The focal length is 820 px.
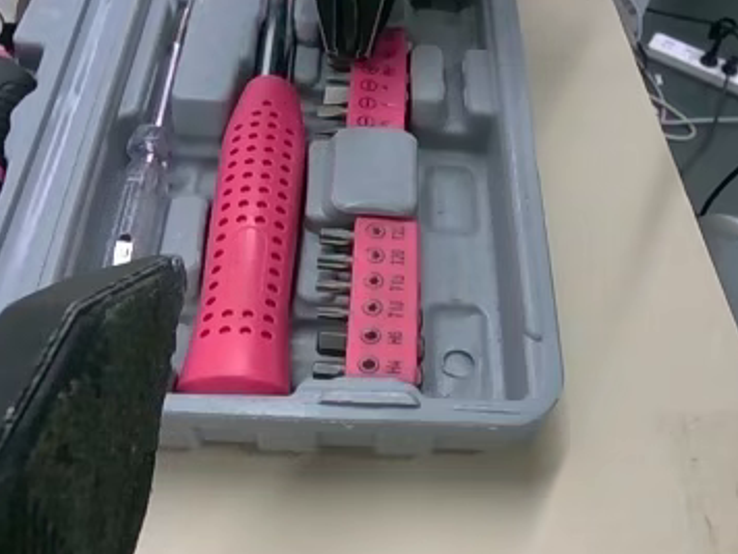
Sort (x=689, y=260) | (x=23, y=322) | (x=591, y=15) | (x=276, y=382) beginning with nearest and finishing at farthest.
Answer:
(x=23, y=322), (x=276, y=382), (x=689, y=260), (x=591, y=15)

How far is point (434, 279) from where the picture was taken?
0.201m

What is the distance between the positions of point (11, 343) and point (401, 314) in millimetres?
120

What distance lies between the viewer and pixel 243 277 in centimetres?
18.7

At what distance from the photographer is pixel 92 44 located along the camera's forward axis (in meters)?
0.236

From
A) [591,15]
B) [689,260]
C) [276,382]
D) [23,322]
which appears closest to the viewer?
[23,322]

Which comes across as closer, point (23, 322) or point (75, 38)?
point (23, 322)

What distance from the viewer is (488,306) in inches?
7.76

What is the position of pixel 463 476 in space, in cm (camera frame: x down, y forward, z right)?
(4.3, 17.2, 2.0)

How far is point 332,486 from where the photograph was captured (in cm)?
17.0

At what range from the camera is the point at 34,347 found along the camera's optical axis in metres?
0.070

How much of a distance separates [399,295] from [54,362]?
0.124m

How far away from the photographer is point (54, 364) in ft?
0.222

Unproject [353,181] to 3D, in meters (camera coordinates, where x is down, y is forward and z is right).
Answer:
(-0.024, 0.205, -0.004)

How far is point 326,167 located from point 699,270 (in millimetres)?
105

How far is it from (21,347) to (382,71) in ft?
0.601

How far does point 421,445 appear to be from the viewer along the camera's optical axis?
0.562 feet

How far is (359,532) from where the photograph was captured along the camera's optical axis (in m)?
0.163

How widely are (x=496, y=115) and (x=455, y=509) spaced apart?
0.374 feet

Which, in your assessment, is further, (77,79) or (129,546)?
(77,79)

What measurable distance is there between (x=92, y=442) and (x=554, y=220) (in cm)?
17.3

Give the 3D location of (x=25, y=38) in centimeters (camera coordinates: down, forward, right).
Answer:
(-6.6, 23.7, -9.5)

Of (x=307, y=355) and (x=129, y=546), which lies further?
(x=307, y=355)
